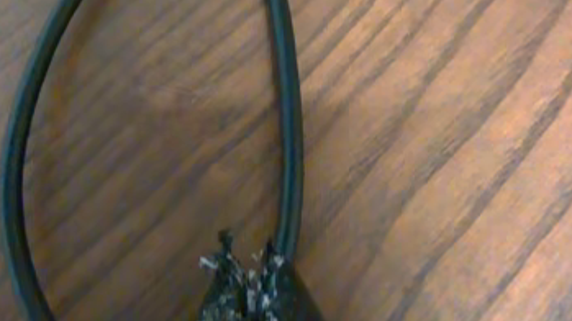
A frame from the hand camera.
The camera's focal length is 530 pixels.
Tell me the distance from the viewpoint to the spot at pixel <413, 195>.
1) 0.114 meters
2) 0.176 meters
1)
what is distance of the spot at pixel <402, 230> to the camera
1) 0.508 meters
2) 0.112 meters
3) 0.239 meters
2)
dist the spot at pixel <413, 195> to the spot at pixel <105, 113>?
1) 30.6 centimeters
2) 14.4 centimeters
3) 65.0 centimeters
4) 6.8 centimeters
4)
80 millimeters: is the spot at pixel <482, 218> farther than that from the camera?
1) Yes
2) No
1)
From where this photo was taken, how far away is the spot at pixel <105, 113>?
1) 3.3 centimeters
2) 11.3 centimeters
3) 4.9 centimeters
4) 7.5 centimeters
2)
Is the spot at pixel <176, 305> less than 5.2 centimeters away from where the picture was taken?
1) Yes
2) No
2)
